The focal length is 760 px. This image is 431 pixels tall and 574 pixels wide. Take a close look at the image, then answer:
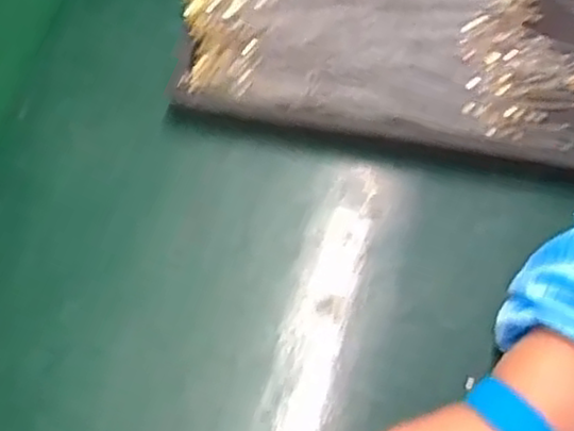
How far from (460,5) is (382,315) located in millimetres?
189

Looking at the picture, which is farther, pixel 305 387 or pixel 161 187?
pixel 161 187

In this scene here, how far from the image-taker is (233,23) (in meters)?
0.438

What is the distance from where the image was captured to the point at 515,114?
425mm

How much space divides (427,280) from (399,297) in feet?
0.061

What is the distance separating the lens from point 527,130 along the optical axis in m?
0.422

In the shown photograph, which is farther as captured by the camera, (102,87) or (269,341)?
(102,87)

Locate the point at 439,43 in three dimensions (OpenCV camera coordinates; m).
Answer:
(0.089, -0.100, 0.435)

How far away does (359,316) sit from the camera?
40.3 cm

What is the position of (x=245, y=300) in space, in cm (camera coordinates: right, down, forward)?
(-2.3, 4.7, 42.3)

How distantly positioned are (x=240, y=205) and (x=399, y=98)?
0.361 ft

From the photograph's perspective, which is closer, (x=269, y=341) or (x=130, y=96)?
(x=269, y=341)

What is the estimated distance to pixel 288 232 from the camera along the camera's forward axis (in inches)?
16.95

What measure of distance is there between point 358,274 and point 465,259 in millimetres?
59

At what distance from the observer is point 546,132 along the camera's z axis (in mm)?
421

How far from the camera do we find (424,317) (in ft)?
1.321

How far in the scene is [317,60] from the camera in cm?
43.8

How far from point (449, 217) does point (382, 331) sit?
75mm

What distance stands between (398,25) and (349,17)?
2.9 cm

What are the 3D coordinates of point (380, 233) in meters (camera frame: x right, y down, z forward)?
(0.052, 0.010, 0.421)

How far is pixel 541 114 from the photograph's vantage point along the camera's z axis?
0.425 metres
